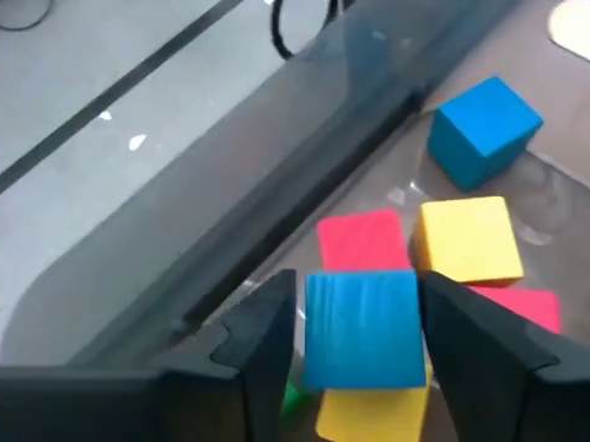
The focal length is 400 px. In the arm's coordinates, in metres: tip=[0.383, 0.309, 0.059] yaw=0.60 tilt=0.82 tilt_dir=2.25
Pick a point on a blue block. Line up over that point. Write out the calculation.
Blue block: pixel (363, 329)
Going straight down, the gripper lands at: (358, 294)
Offset right in the image ≈ 0.001 m
Offset up in the image ≈ -0.011 m
Image right, in the arm's axes = (cos(yaw), sin(yaw)) = (cos(0.60), sin(0.60)) = (0.825, 0.565)
Image up, in the arm's axes = (-sin(yaw), cos(yaw)) = (-0.565, 0.825)
Move = offset right × image right + offset up × image up = 0.001 × (0.825, 0.565) + (-0.011) × (-0.565, 0.825) = (0.007, -0.009) m
Target = tip + move = (0.383, 0.309) + (0.007, -0.009) = (0.390, 0.300) m
Length of the move = √(0.007² + (-0.009)²) = 0.011 m
Lined up to begin with (within 0.02 m)? 0.011 < 0.02, so yes
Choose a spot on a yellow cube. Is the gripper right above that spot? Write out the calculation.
Yellow cube: pixel (464, 237)
Going straight down, the gripper lands at: (358, 294)
Offset right in the image ≈ 0.038 m
Offset up in the image ≈ 0.025 m
Image right, in the arm's axes = (cos(yaw), sin(yaw)) = (cos(0.60), sin(0.60)) = (0.825, 0.565)
Image up, in the arm's axes = (-sin(yaw), cos(yaw)) = (-0.565, 0.825)
Move = offset right × image right + offset up × image up = 0.038 × (0.825, 0.565) + 0.025 × (-0.565, 0.825) = (0.017, 0.042) m
Target = tip + move = (0.383, 0.309) + (0.017, 0.042) = (0.400, 0.351) m
Length of the move = √(0.017² + 0.042²) = 0.045 m
Lined up (within 0.02 m)? 0.045 ≥ 0.02, so no
